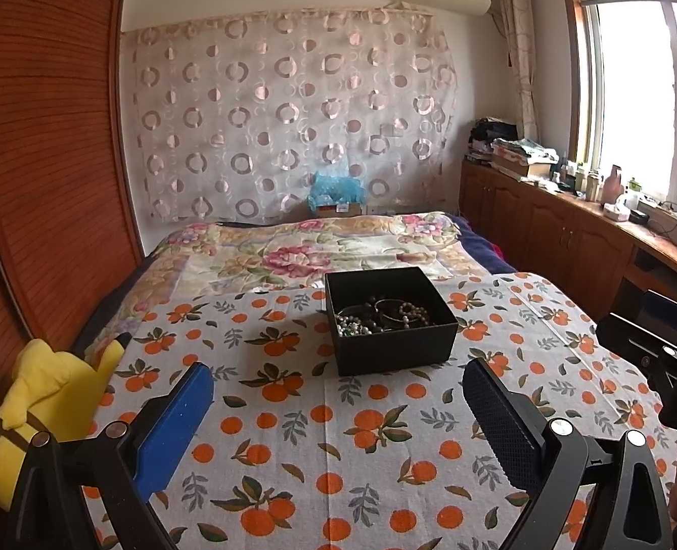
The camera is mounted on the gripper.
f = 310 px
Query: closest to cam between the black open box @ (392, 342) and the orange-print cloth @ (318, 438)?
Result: The orange-print cloth.
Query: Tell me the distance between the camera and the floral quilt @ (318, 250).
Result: 4 feet.
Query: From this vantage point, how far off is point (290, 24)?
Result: 5 feet.
